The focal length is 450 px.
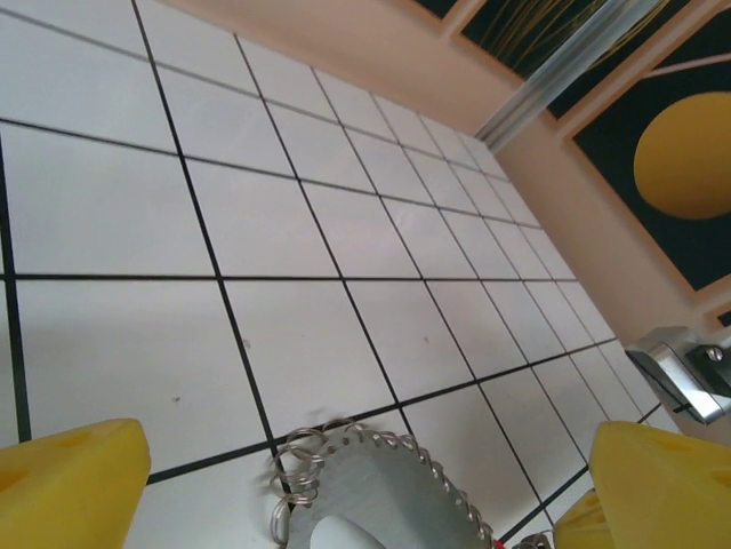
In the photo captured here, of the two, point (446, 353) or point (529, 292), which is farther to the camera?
point (529, 292)

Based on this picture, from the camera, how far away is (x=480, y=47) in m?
0.665

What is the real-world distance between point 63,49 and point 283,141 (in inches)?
6.57

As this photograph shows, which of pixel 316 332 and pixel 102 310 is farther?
pixel 316 332

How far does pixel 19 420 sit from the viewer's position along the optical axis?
17.0cm

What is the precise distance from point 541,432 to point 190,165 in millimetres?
353

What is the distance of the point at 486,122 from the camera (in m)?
0.830

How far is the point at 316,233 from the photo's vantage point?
0.352m

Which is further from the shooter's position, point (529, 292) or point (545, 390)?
point (529, 292)

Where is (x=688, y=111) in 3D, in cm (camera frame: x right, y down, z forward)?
(47.5, -24.2, 65.4)

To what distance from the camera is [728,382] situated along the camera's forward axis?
0.196 meters

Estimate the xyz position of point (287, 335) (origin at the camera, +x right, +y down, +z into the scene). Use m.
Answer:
(-0.046, 0.036, 0.275)

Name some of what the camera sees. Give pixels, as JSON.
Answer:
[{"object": "keyring", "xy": [394, 493]}]

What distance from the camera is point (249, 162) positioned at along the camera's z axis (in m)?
0.351

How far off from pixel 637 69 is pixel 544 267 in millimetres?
363

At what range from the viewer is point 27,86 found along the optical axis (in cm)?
26.1

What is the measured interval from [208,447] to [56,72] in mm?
251

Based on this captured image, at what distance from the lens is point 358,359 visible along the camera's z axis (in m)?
0.301
